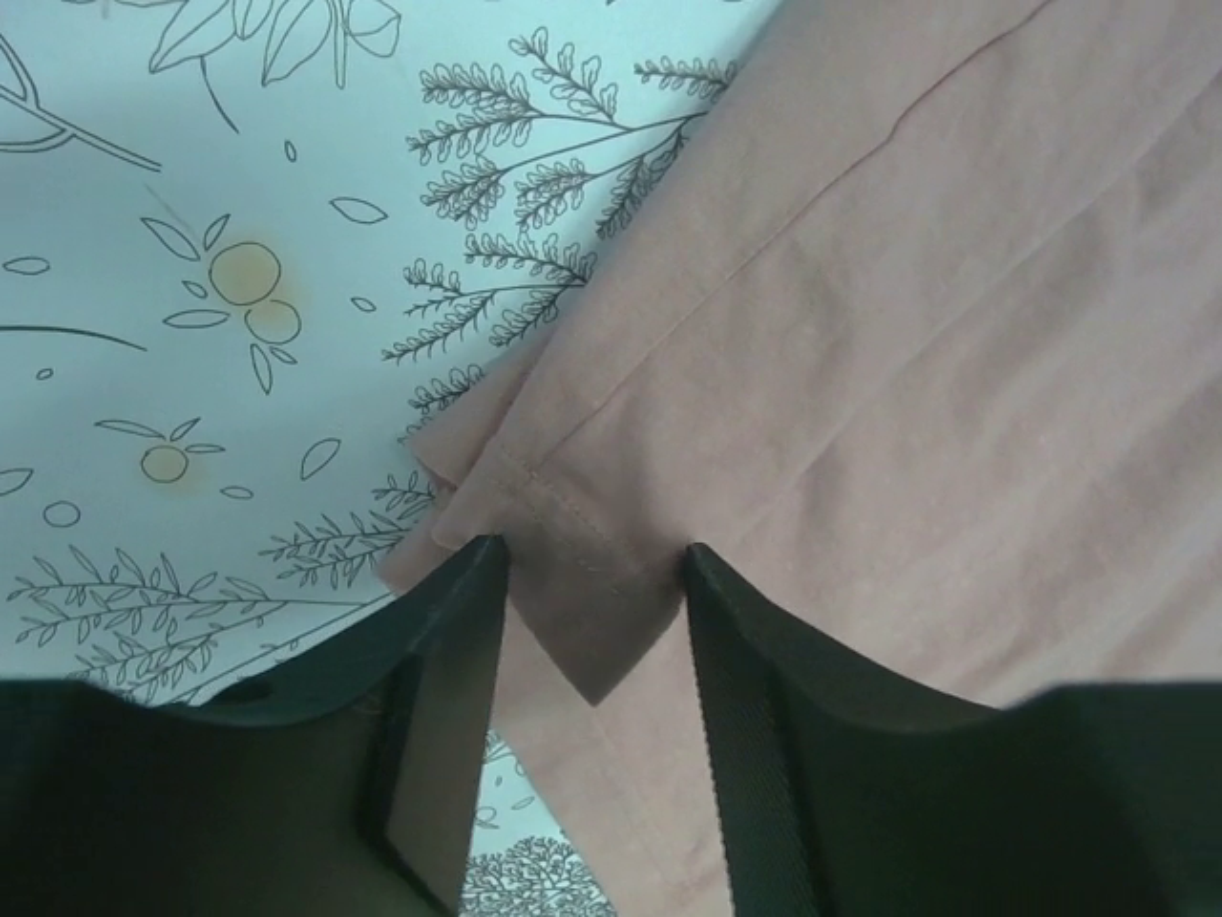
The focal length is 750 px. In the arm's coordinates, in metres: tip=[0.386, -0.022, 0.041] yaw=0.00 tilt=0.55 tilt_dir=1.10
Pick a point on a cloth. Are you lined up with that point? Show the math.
Cloth: pixel (892, 354)
Spot straight below the gripper: (577, 533)
Error right in the image: about 0.077 m
Error up in the image: about 0.032 m
Image right, in the arm's axes = (cos(yaw), sin(yaw)) = (cos(0.00), sin(0.00)) = (1.000, 0.000)
Image up, in the arm's axes = (-sin(yaw), cos(yaw)) = (0.000, 1.000)
Move = error right * image right + error up * image up = 0.077 * (1.000, 0.000) + 0.032 * (0.000, 1.000) = (0.077, 0.032) m
New position = tip + move = (0.386, -0.022) + (0.077, 0.032) = (0.463, 0.010) m
Length of the move = sqrt(0.077^2 + 0.032^2) = 0.083 m
Lined up (within 0.02 m)? 0.083 >= 0.02, so no
